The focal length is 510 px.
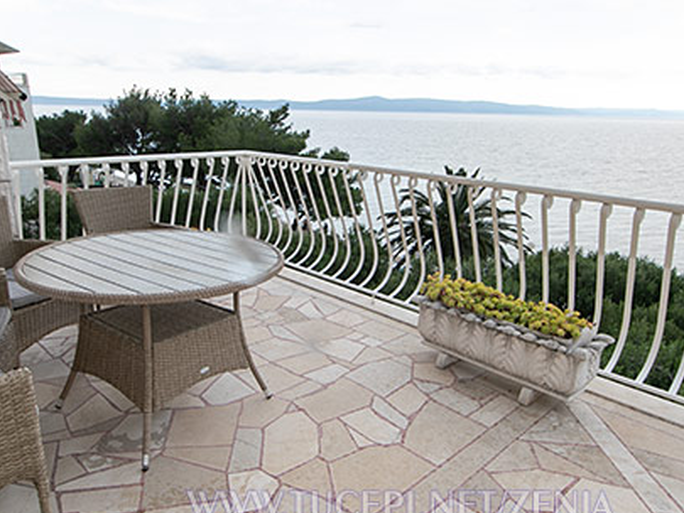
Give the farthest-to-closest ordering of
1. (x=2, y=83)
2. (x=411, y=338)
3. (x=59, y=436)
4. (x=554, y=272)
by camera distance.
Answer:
(x=554, y=272), (x=2, y=83), (x=411, y=338), (x=59, y=436)

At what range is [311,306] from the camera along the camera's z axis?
157 inches

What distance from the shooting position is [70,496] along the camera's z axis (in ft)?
6.39

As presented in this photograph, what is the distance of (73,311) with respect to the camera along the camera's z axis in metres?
2.72

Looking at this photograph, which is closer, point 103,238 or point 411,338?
point 103,238

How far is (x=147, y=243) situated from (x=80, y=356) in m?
0.68

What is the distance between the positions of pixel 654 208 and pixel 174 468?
247 centimetres

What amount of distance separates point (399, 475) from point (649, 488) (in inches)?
39.9

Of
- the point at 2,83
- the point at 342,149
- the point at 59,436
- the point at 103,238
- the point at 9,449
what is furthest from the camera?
the point at 342,149

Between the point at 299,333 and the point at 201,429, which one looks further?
the point at 299,333

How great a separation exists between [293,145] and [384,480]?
16.4 meters

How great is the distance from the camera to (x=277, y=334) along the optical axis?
3479 millimetres

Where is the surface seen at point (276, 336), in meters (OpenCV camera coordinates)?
(-0.47, 0.55, 3.46)

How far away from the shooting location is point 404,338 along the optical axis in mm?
3459

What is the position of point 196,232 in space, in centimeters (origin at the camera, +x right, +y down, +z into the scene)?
(-87, -14, 296)

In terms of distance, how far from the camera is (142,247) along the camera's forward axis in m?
2.65

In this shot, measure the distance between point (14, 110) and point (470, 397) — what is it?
36.0 feet

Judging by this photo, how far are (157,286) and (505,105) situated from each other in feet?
61.4

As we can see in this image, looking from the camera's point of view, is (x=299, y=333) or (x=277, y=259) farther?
(x=299, y=333)

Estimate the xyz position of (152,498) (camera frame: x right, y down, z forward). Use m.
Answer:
(-0.76, 0.97, 1.95)

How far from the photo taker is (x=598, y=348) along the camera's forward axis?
259 cm

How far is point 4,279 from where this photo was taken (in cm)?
237

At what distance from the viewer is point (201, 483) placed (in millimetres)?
2043
